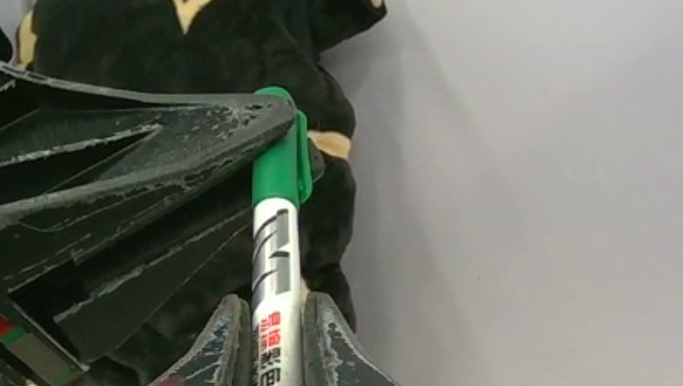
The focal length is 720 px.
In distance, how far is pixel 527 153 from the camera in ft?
2.386

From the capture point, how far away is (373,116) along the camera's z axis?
77.8cm

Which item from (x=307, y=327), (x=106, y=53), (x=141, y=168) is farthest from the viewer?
(x=106, y=53)

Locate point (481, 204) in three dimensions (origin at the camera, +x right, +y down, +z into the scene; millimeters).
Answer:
(145, 12, 757)

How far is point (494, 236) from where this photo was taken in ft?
2.491

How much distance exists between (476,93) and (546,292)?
21.8cm

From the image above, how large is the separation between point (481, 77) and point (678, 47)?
0.177 metres

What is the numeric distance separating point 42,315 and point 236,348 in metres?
0.090

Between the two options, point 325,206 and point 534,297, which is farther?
point 534,297

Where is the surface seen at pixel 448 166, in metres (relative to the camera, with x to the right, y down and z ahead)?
(0.111, -0.028, 0.761)

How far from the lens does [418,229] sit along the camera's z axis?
790 mm

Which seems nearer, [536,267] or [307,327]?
[307,327]

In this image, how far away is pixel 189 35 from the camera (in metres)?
0.636

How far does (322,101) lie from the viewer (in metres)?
0.694

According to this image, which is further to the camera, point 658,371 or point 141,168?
point 658,371

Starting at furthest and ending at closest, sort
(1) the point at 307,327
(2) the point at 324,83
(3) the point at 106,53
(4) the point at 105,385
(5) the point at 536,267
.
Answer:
(5) the point at 536,267, (2) the point at 324,83, (3) the point at 106,53, (4) the point at 105,385, (1) the point at 307,327

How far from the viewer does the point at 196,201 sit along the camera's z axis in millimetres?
178

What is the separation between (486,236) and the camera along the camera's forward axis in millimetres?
762

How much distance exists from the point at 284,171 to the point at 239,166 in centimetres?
1.1

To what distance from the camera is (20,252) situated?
15.9cm

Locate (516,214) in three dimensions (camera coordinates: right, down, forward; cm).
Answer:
(17.8, 2.2, 74.5)

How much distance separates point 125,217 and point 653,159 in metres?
0.620

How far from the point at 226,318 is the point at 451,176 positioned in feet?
2.159
